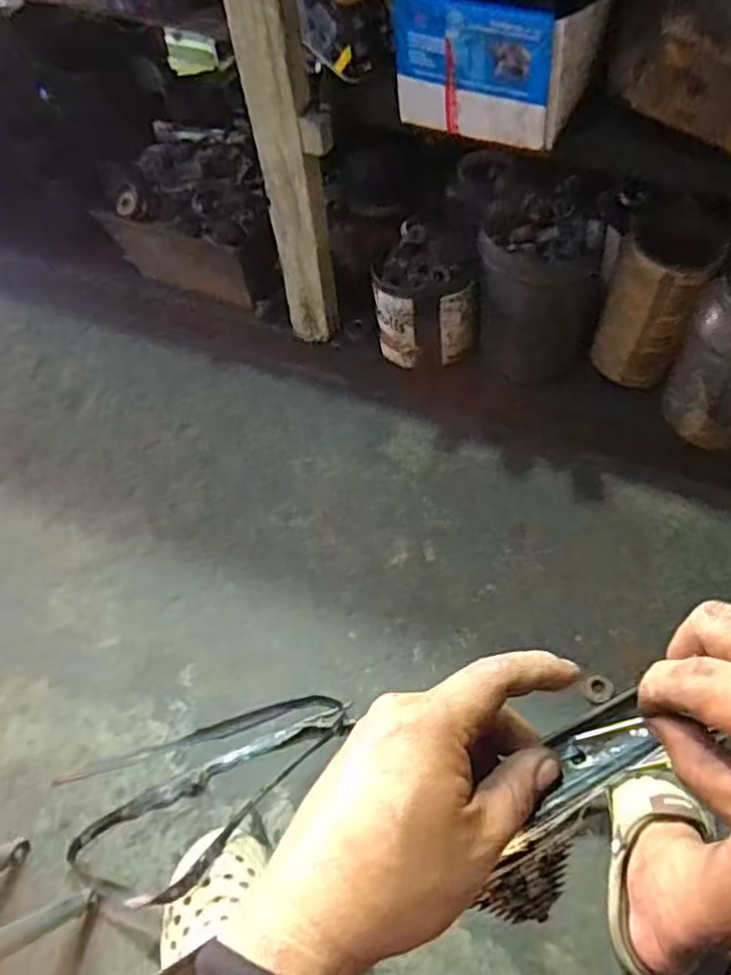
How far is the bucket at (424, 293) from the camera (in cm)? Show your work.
Opposite edges: (417, 216), (417, 368)
Actual span ≈ 22.8 cm
Span in the image = 368 - 216 = 152 px
Focal length ≈ 720 px
Depth = focal length × actual span / span in the image = 720 × 22.8 / 152 = 108.0 cm
